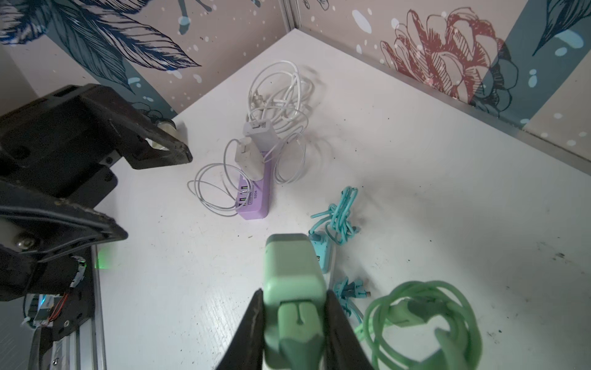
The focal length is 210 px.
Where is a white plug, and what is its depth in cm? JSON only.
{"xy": [249, 157], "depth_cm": 32.5}
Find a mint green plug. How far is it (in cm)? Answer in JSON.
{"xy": [294, 285], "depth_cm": 8.0}
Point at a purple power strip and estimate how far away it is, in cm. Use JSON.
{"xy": [253, 210], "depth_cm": 34.8}
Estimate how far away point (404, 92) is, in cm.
41.6
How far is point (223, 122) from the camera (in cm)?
51.9
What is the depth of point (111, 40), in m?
0.475
